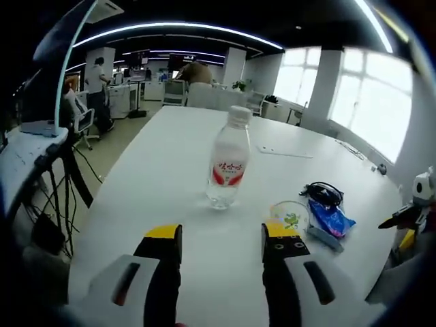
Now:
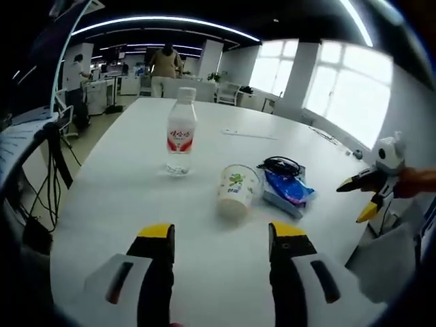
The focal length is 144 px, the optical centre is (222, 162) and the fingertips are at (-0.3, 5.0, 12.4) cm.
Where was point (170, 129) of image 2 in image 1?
[218, 158]
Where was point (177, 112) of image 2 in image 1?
[226, 136]
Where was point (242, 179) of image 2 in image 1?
[297, 220]
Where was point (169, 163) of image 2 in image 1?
[209, 193]
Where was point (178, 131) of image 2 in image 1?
[228, 164]
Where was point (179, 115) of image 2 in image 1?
[228, 139]
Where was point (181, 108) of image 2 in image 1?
[232, 132]
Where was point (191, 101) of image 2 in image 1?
[245, 126]
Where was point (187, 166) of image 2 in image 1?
[232, 199]
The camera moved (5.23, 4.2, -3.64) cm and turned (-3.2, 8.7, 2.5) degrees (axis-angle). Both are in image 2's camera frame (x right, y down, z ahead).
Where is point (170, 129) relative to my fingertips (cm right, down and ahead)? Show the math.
In image 1: (218, 158)
Lens distortion: too large to triangulate
Depth ≈ 22.9 cm
Right of the camera ≈ -8.8 cm
Down from the camera ≈ -5.6 cm
Offset = (right, down, depth) - fingertips = (-8.8, -5.6, 22.9) - (-0.3, 5.0, 12.4) = (-8.5, -10.6, 10.5) cm
Is that point where the fingertips would close? no
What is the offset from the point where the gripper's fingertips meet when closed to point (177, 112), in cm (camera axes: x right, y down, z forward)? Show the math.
In image 1: (226, 136)
Lens distortion: too large to triangulate
Depth ≈ 22.0 cm
Right of the camera ≈ -7.5 cm
Down from the camera ≈ -8.3 cm
Offset = (right, down, depth) - fingertips = (-7.5, -8.3, 22.0) - (-0.3, 5.0, 12.4) = (-7.2, -13.3, 9.6) cm
Is that point where the fingertips would close? no
